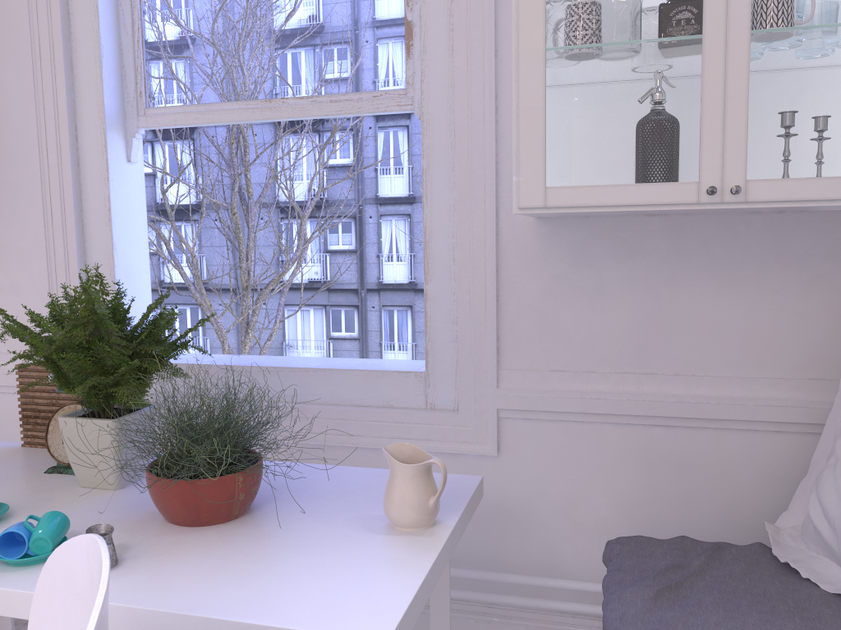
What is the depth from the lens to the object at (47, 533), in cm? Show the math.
Opposite edges: (24, 525), (69, 525)
Actual span parallel to the image plane ≈ 8.4 cm
Apparent span = 69 - 24 = 45 px
Focal length ≈ 730 px
Depth = focal length · actual span / apparent span = 730 · 8.4 / 45 = 136.3 cm
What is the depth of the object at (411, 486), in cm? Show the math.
Opposite edges: (410, 443), (410, 530)
Actual span parallel to the image plane ≈ 17.3 cm
Apparent span = 530 - 443 = 87 px
Depth = focal length · actual span / apparent span = 730 · 17.3 / 87 = 145.2 cm
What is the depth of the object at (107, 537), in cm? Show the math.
Opposite edges: (88, 527), (116, 565)
Actual span parallel to the image plane ≈ 8.4 cm
Apparent span = √((116 - 88)² + (565 - 527)²) = 47 px
Depth = focal length · actual span / apparent span = 730 · 8.4 / 47 = 130.5 cm
